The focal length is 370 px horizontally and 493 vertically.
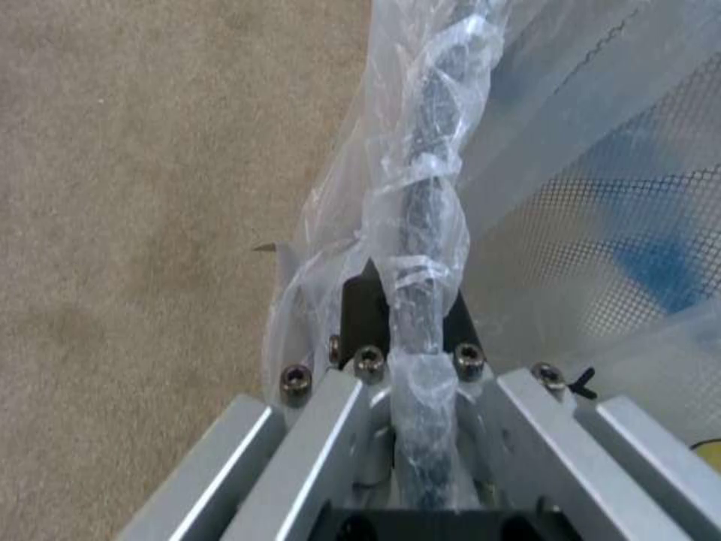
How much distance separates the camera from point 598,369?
226 mm

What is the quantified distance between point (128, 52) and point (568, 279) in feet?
1.695

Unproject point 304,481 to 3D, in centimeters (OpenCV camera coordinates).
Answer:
(-1.0, 2.8, 6.5)

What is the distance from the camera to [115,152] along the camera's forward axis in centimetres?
41.2

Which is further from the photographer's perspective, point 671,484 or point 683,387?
point 683,387

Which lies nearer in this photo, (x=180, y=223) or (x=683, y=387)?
(x=683, y=387)

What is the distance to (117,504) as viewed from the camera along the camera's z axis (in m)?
0.328

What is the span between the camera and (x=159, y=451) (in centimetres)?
34.5

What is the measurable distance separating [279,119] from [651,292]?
1.310ft

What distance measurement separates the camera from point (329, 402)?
81mm

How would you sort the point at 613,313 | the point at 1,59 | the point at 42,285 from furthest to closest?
the point at 1,59 → the point at 42,285 → the point at 613,313

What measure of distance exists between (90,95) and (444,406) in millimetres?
510

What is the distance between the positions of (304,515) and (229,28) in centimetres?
52.7

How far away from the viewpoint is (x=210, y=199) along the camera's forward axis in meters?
0.417

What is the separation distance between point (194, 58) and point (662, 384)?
0.524m

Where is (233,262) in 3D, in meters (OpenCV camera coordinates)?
(-0.140, -0.009, 0.403)

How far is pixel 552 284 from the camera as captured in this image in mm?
244

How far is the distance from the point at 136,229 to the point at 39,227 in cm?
9.4

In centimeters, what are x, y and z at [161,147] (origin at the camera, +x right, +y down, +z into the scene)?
(-23.3, -11.1, 42.3)

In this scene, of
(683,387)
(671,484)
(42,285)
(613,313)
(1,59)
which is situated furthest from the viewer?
(1,59)

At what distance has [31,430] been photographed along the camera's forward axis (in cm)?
33.1

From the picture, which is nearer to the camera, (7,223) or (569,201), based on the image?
(569,201)

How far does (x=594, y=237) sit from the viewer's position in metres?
0.219
